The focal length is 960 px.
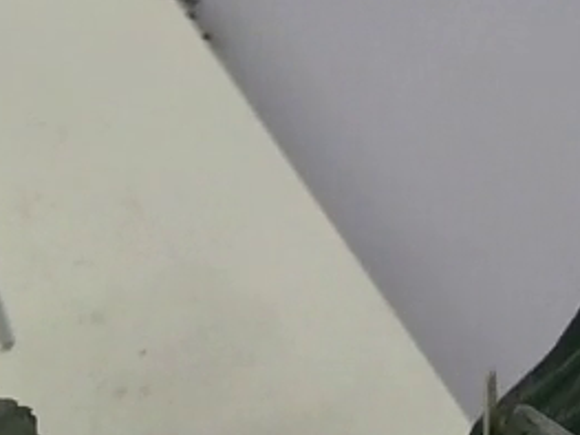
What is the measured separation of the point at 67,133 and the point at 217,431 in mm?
254

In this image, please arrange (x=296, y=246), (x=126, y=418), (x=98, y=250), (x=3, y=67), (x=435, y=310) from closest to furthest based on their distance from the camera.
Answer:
(x=126, y=418) → (x=98, y=250) → (x=3, y=67) → (x=296, y=246) → (x=435, y=310)

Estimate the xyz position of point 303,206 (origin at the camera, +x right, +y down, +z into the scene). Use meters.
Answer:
(0.012, -0.008, 0.877)

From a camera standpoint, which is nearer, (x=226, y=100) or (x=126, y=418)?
(x=126, y=418)

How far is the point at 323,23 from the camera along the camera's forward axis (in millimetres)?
963

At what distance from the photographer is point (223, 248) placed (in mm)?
752

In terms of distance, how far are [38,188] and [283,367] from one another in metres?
0.217

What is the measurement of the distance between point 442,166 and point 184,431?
1.342 feet

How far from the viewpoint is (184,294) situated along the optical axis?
26.86 inches

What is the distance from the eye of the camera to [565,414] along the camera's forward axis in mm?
233

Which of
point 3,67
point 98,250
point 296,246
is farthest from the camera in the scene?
point 296,246

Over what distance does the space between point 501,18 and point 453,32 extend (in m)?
0.047

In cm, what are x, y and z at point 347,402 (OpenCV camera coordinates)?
(4.4, 14.3, 72.6)

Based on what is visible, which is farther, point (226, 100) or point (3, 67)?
point (226, 100)

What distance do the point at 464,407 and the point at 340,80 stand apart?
1.108ft

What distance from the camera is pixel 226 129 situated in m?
0.878

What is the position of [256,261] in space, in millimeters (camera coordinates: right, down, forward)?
(-26, 37, 771)

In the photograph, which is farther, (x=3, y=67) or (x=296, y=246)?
(x=296, y=246)

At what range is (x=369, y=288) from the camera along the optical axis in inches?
33.96

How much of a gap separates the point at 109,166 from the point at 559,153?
384 millimetres

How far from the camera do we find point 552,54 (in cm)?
83.3

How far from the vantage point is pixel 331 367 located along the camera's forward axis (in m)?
0.744

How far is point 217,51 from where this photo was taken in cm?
103.7
